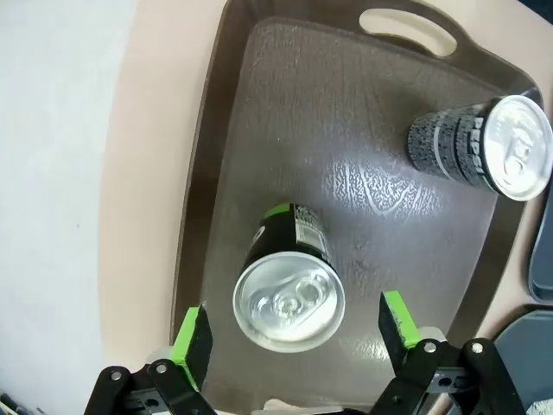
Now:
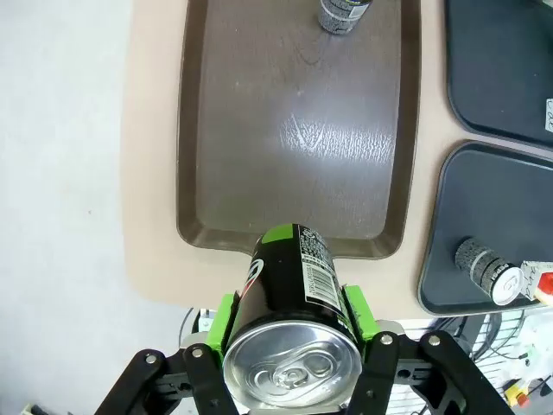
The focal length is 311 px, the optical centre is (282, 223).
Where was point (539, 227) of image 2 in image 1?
out of view
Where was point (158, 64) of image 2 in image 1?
[152, 167]
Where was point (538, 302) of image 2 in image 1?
out of view
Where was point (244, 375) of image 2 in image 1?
moved
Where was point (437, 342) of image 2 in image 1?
on the gripper
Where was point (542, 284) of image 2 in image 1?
out of view
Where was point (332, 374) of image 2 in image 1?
moved
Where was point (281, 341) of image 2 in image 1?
moved
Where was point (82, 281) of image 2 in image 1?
[63, 294]
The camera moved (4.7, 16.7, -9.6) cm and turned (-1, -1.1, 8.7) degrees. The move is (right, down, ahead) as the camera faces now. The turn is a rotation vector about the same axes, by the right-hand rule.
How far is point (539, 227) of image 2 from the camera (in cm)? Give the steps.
Same point in image 1: out of view, so can't triangulate
Estimated depth ≈ 40.6 cm
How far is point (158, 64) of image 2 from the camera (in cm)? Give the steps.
Same point in image 1: (152, 167)
Lens distortion: too large to triangulate
Estimated depth ≈ 34.0 cm
